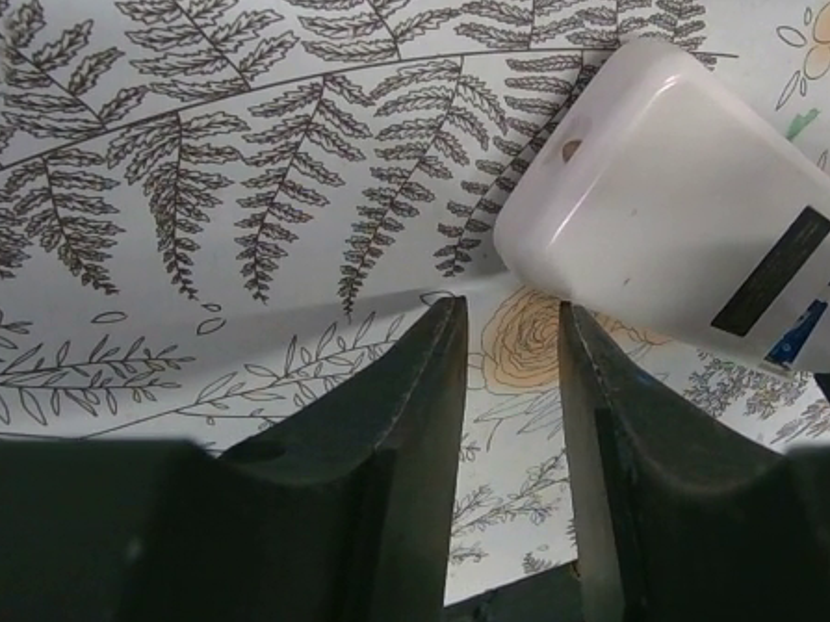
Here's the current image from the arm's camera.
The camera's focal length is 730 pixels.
distance, fingertips to the black label at (812,227) (cm): 7.8
